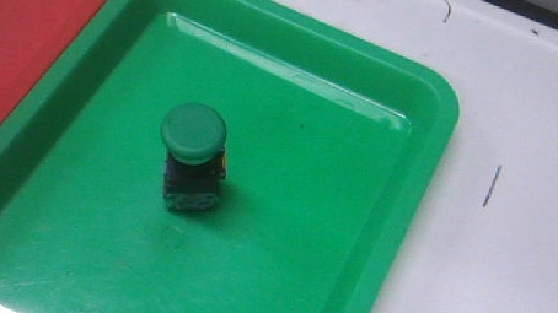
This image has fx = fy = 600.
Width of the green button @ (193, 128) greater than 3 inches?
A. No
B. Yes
A.
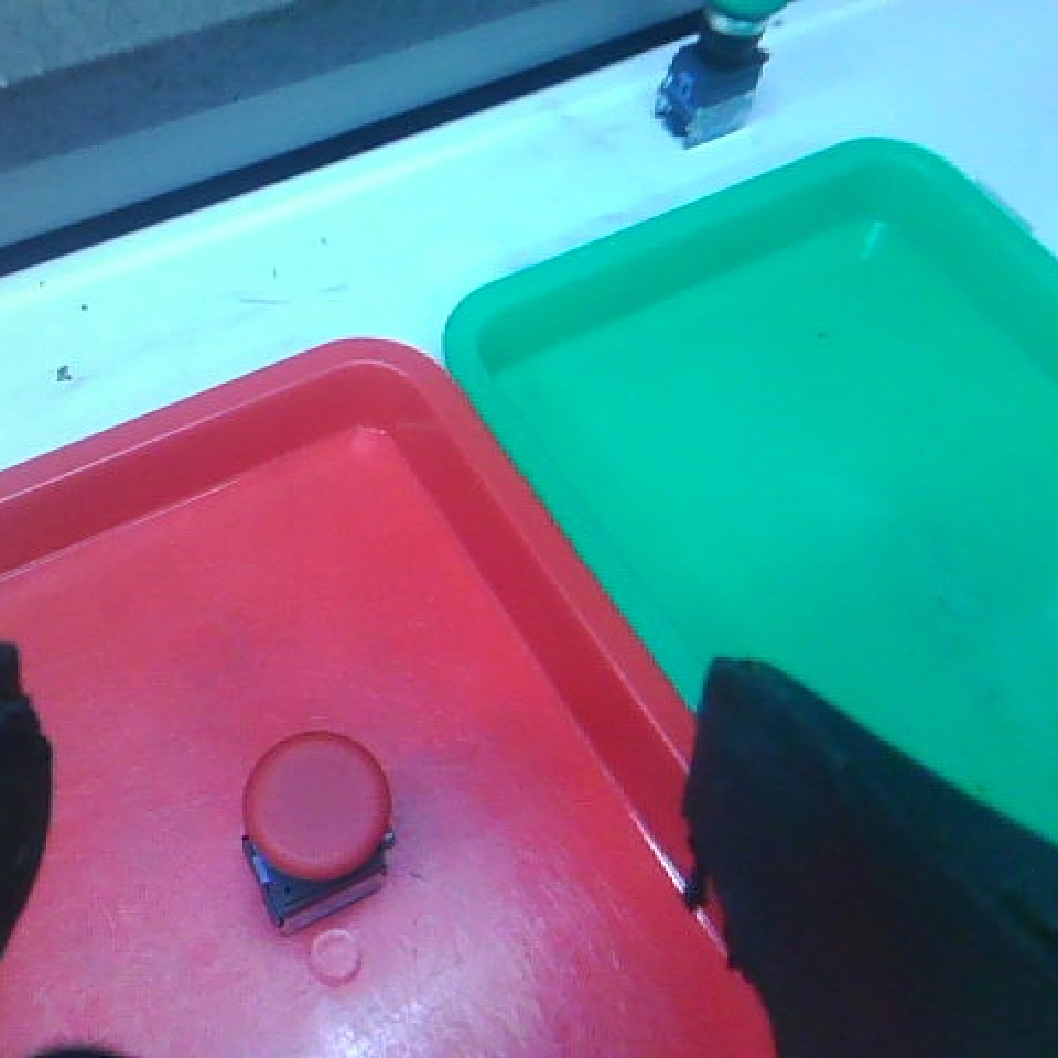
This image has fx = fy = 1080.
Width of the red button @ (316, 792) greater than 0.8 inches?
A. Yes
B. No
A.
